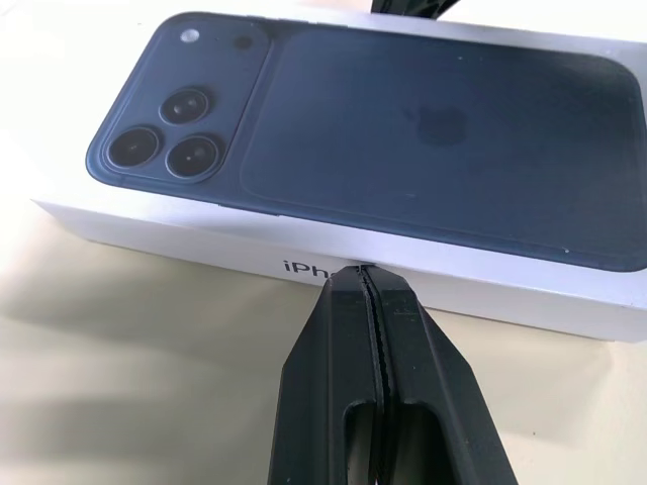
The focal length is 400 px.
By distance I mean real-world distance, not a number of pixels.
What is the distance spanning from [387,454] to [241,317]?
6.7cm

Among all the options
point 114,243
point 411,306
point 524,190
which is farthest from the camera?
point 114,243

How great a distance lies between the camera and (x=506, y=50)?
11.9 cm

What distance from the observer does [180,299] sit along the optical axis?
0.123 meters

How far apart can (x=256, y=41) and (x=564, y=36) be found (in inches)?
3.79

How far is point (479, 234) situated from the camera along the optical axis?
9.2 centimetres

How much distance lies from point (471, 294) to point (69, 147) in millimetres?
116

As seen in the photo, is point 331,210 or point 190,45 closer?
point 331,210

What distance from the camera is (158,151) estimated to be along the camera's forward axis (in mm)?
109

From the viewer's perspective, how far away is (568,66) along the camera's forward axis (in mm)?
114

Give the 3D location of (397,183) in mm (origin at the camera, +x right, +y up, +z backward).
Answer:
(19, 15, -100)

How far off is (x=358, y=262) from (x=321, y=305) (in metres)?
0.022

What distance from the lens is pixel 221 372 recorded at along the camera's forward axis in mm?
110

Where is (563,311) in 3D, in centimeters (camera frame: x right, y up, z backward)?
(5.7, -1.6, -9.4)

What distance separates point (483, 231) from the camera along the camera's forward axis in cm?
9.2

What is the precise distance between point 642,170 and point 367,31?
0.086 m

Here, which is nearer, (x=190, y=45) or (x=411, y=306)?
(x=411, y=306)

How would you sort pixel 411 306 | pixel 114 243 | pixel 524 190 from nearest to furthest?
pixel 411 306 < pixel 524 190 < pixel 114 243

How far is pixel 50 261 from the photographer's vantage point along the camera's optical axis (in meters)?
0.132

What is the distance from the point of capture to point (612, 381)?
0.109m

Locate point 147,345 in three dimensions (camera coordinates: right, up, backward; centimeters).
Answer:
(-5.2, -3.0, -11.6)

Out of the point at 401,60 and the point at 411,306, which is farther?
the point at 401,60

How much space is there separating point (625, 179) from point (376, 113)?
6.4cm
